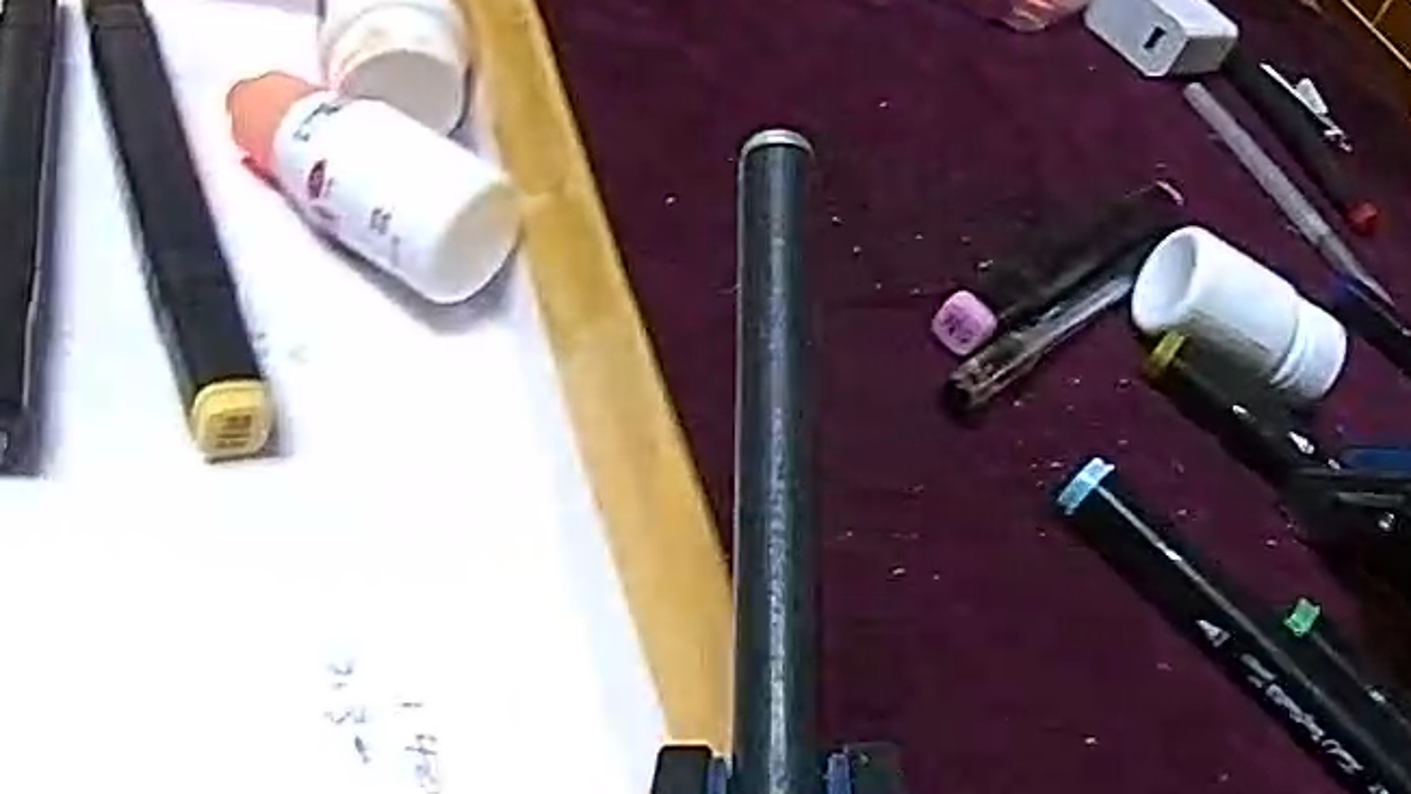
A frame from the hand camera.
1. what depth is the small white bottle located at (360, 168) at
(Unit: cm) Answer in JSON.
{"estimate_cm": 23.7}
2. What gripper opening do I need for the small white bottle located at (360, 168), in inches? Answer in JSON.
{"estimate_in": 1.1}
